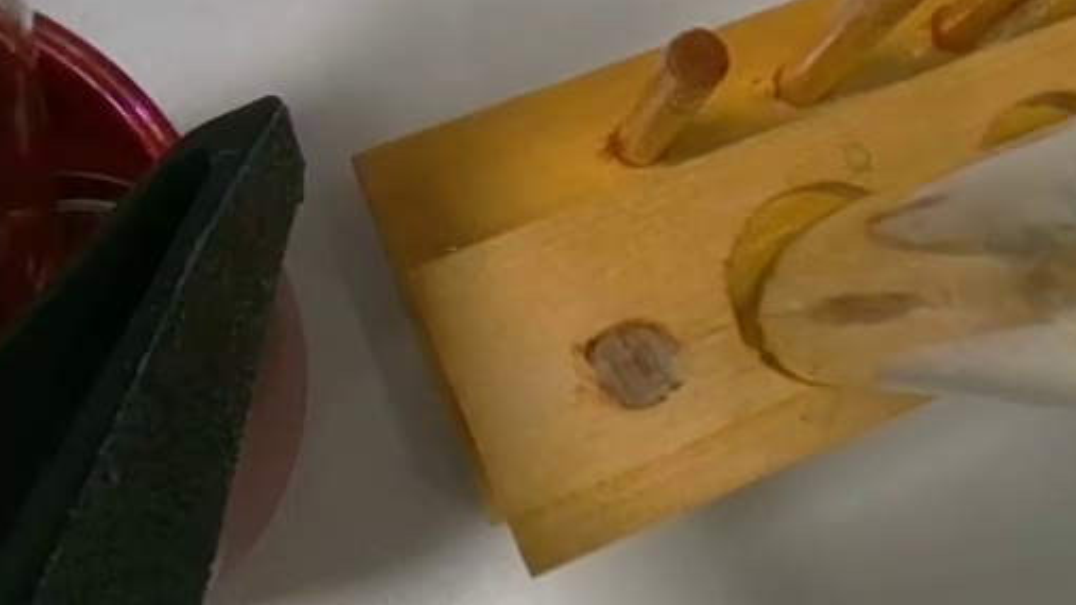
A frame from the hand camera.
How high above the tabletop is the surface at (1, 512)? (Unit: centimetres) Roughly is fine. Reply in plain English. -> Its height is 15 cm.
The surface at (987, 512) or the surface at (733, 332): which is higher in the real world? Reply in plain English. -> It's the surface at (733, 332).
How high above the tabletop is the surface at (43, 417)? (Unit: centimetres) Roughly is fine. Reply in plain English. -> Its height is 14 cm.
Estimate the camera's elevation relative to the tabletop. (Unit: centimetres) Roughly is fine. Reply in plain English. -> It's 23 cm up.
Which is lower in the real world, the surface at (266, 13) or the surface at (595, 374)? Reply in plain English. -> The surface at (266, 13) is lower.
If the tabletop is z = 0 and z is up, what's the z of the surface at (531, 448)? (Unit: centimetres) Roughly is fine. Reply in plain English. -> Its height is 9 cm.
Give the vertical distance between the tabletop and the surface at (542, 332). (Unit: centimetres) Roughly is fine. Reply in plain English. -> It's 9 cm up.
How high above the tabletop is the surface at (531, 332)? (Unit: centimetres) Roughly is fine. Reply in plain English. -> Its height is 9 cm.
